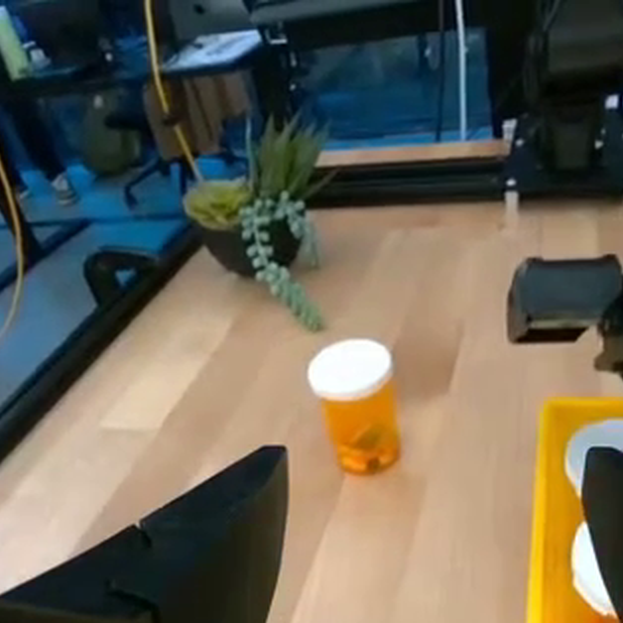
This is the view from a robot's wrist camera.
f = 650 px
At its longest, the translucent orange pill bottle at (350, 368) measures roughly seventy-seven millimetres.
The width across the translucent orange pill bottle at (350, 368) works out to forty millimetres.
